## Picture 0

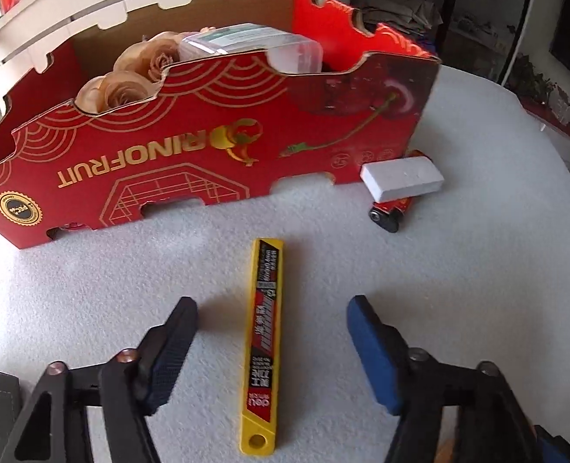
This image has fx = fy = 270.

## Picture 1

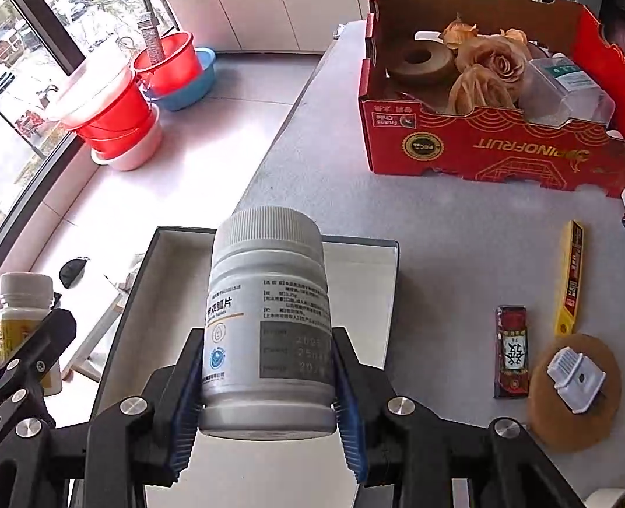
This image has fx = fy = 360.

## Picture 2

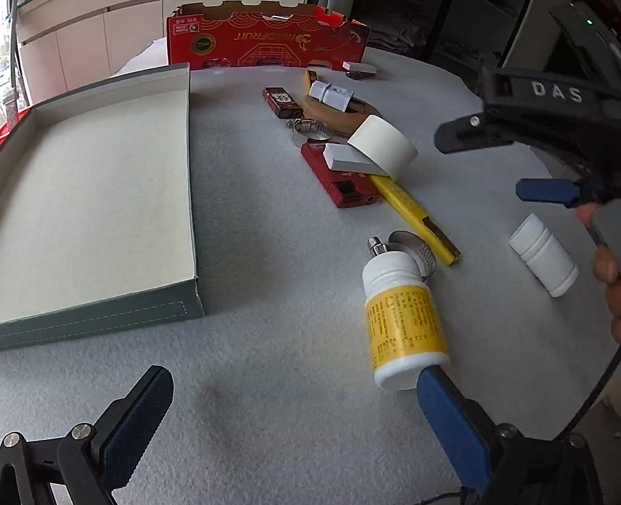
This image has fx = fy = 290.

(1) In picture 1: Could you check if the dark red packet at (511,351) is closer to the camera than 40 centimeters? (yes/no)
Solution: Yes.
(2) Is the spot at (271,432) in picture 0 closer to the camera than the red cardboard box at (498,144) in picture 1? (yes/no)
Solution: Yes.
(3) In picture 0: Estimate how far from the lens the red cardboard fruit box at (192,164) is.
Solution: About 12.2 centimeters.
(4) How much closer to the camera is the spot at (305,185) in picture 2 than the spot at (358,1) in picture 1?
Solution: 73.3 centimeters.
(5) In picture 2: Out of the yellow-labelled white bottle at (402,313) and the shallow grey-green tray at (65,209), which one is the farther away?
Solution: The shallow grey-green tray.
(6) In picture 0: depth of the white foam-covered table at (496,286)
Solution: About 13.0 centimeters.
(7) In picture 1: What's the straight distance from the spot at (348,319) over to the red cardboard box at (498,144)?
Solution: About 18.1 centimeters.
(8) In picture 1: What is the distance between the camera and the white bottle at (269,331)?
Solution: About 9.5 centimeters.
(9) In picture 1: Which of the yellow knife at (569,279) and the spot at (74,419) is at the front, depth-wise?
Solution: The yellow knife at (569,279).
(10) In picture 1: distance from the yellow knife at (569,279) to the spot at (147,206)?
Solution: About 119.2 centimeters.
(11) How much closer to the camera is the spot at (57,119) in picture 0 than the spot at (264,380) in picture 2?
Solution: 5.8 centimeters.
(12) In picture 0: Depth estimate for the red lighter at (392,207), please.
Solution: About 14.6 centimeters.
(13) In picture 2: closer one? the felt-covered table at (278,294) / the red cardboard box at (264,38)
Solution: The felt-covered table.
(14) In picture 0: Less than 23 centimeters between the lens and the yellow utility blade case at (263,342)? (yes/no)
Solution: Yes.
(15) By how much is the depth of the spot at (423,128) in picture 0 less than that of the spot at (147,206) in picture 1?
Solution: 91.9 centimeters.
